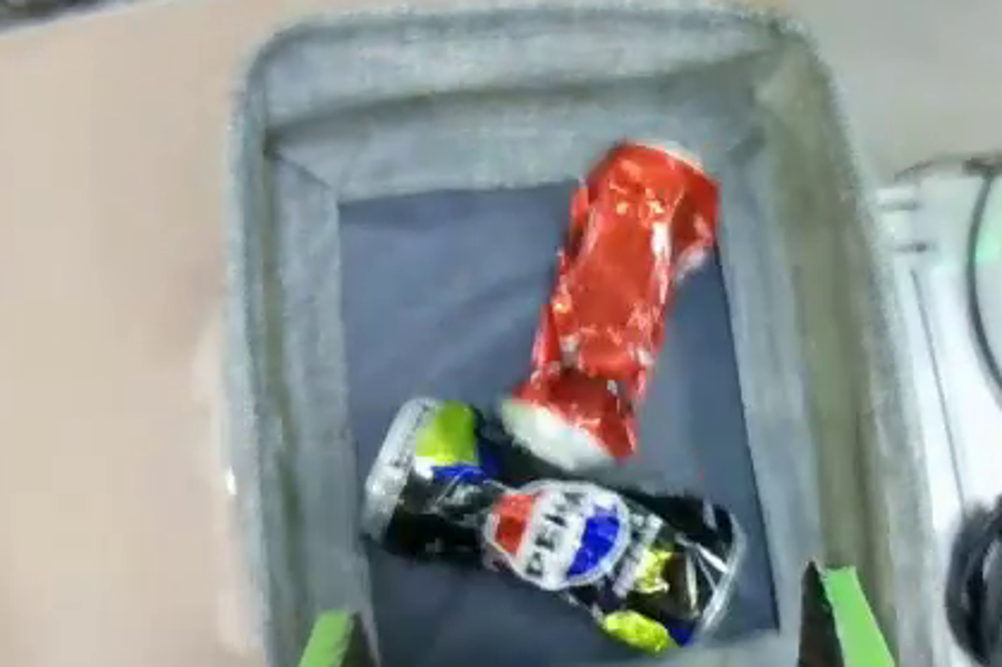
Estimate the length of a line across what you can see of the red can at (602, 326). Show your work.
Physical span: about 12.8 cm
Opposite edges: (551, 460), (673, 145)
Span in pixels = sqrt((673 - 551)^2 + (460 - 145)^2) = 338 px
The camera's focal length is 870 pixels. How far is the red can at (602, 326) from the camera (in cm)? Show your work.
Depth = focal length * physical span / span in pixels = 870 * 12.8 / 338 = 32.9 cm
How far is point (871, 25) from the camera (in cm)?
140.5
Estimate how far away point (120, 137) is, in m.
0.347
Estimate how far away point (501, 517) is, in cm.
29.7
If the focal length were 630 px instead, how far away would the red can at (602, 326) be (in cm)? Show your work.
Depth = focal length * physical span / span in pixels = 630 * 12.8 / 338 = 23.9 cm
